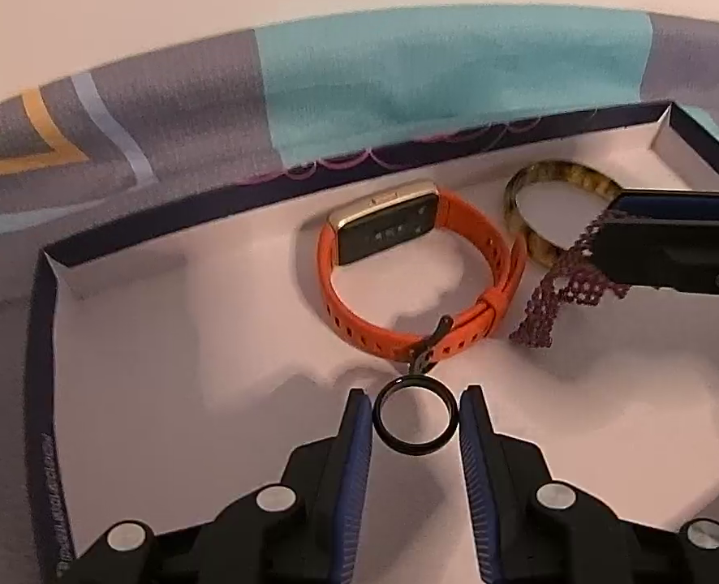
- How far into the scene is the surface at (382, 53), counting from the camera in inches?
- 9.1 inches
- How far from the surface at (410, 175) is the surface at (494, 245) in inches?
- 1.7 inches
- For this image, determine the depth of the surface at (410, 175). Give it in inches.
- 7.5 inches
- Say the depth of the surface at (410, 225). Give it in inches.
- 7.1 inches
